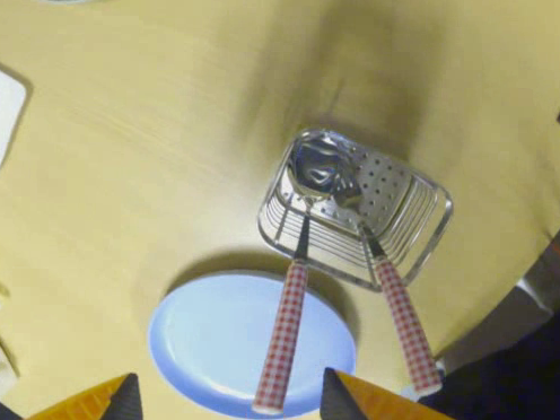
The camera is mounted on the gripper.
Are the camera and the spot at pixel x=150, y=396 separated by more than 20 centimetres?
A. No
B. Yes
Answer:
B.
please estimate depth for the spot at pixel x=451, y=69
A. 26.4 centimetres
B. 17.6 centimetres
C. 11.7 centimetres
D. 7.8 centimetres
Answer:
A.
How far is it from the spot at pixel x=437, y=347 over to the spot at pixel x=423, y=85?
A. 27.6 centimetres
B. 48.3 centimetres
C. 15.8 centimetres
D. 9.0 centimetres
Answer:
A.
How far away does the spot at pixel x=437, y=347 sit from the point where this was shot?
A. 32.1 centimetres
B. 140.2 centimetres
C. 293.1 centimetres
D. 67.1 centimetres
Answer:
A.
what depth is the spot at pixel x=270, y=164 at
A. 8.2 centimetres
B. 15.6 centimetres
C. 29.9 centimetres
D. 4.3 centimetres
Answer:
C.
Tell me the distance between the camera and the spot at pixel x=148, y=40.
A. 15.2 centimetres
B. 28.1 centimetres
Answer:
B.
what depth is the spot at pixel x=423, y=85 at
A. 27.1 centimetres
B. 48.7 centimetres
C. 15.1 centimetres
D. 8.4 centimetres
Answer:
A.
